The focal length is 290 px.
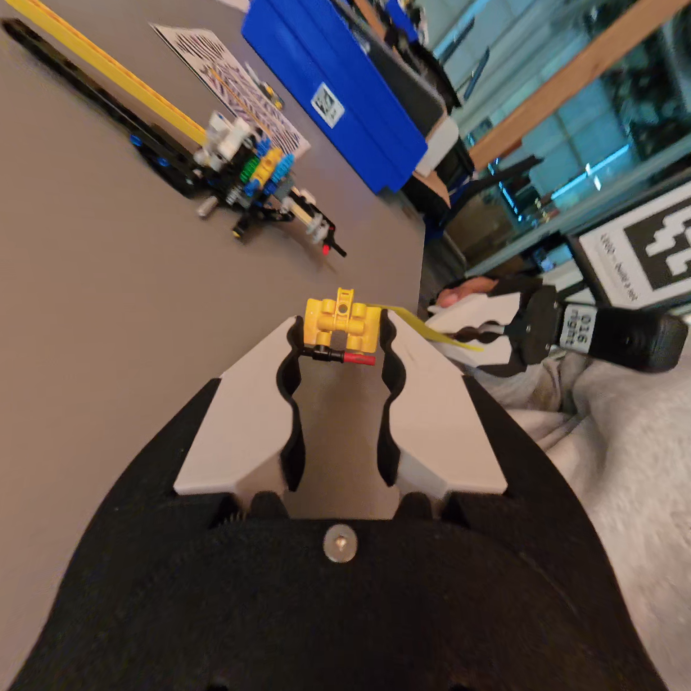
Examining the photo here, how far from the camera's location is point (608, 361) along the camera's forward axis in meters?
0.234

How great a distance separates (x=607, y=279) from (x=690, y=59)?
381.4cm

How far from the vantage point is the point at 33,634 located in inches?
3.37

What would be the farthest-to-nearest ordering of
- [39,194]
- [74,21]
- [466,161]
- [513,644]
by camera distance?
[466,161]
[74,21]
[39,194]
[513,644]

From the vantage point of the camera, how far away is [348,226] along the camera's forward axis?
0.360 meters

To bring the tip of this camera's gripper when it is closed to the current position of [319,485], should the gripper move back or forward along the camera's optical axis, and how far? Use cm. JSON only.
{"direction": "forward", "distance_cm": 2.2}

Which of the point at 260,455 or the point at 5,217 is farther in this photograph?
the point at 5,217

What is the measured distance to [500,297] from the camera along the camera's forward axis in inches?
9.22

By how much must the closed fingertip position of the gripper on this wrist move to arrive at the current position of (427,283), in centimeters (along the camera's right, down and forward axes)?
(76.8, -56.2, 255.5)

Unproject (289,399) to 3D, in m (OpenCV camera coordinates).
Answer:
(-0.017, 0.016, 0.086)

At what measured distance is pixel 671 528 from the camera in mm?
198

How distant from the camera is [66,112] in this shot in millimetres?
163

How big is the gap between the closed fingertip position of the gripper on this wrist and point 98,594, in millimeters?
125

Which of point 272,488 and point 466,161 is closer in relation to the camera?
point 272,488

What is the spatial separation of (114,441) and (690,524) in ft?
1.128

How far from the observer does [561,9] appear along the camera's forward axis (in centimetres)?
410.9

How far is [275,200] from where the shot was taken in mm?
270

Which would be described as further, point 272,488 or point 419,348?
point 419,348

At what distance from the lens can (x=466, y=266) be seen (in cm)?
439.9

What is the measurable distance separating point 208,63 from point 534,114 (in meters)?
2.756

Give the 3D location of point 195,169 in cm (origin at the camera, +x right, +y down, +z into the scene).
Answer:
(-10.2, -12.0, 19.7)

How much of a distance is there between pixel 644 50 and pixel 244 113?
582.2cm

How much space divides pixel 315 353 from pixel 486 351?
16.2 cm

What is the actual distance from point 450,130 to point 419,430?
536 millimetres

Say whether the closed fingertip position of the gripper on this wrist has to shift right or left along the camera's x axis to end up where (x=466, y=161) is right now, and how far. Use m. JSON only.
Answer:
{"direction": "right", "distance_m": 0.752}

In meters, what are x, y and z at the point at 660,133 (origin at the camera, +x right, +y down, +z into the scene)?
(4.174, -2.807, 3.836)

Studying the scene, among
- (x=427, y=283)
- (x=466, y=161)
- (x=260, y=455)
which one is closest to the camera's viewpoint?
(x=260, y=455)
